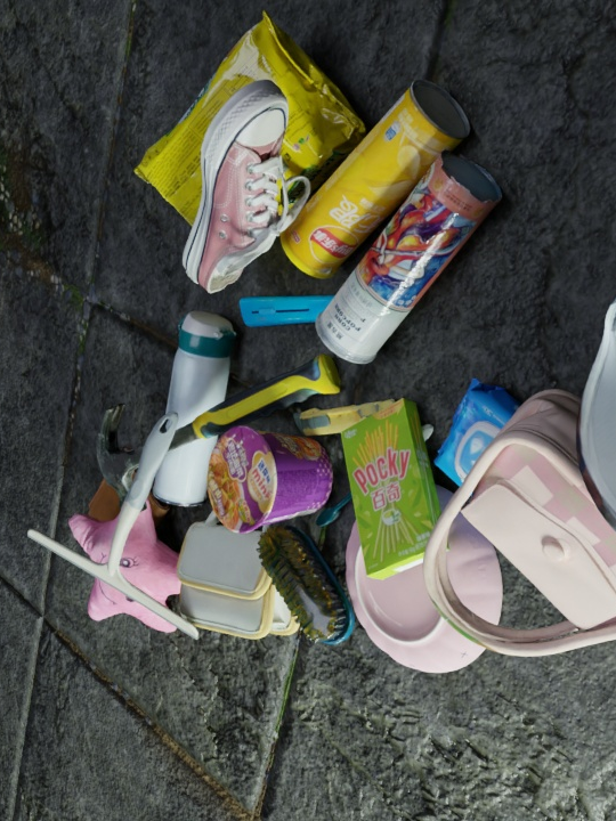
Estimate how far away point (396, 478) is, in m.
0.994
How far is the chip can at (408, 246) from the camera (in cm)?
98.4
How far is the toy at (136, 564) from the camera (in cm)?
131.0
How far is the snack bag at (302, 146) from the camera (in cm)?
108.1
